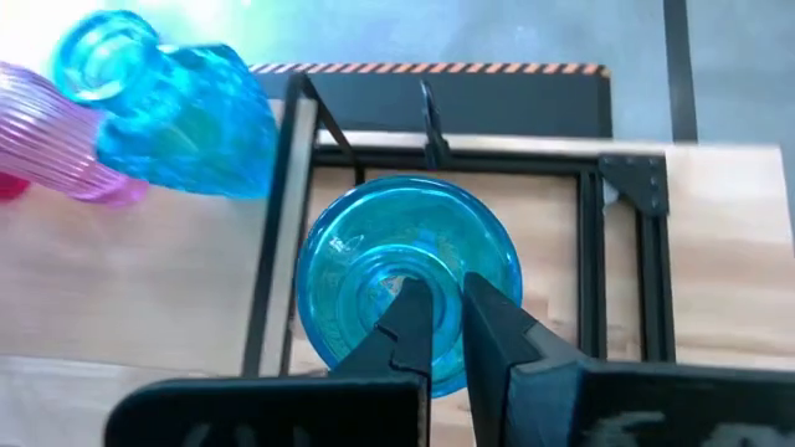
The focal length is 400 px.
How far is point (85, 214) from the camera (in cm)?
29.8
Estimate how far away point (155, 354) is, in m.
0.26
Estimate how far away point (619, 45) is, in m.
1.38
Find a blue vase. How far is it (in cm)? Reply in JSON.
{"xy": [186, 134], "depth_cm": 19.0}
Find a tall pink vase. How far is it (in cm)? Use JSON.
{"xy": [47, 126], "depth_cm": 22.8}
